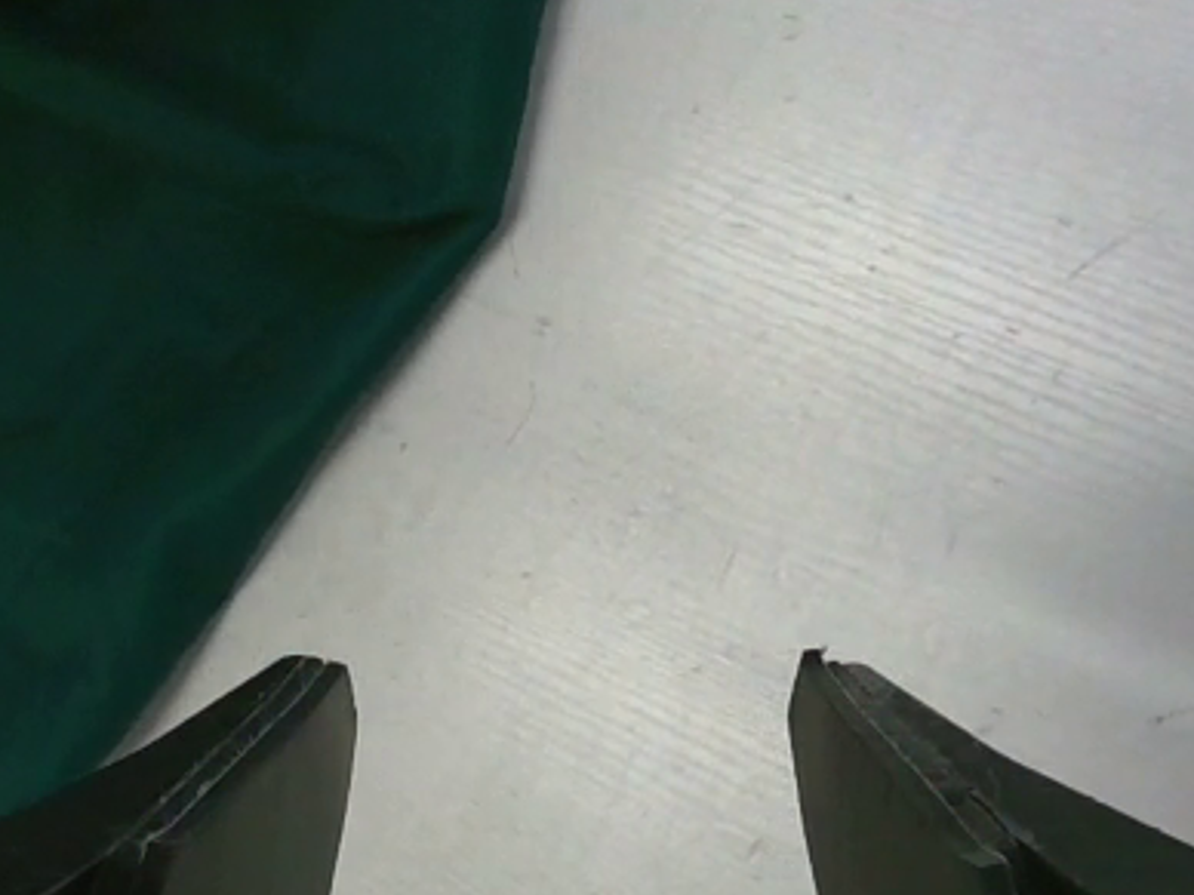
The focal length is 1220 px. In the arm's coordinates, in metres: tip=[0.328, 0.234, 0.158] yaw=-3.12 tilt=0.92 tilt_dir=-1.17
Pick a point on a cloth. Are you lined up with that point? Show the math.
Cloth: at (60, 241)
Going straight down, the gripper lands at: (844, 573)
Error right in the picture ≈ -0.252 m
Error up in the picture ≈ 0.098 m
Picture right, in the arm's axes = (cos(yaw), sin(yaw)) = (cos(-3.12), sin(-3.12)) = (-1.000, -0.022)
Picture up, in the arm's axes = (-sin(yaw), cos(yaw)) = (0.022, -1.000)
Move = error right × picture right + error up × picture up = -0.252 × (-1.000, -0.022) + 0.098 × (0.022, -1.000) = (0.254, -0.092) m
New position = tip + move = (0.328, 0.234) + (0.254, -0.092) = (0.582, 0.142) m
Distance to move = √(0.254² + (-0.092)²) = 0.270 m
Lined up (within 0.02 m)? 0.270 ≥ 0.02, so no
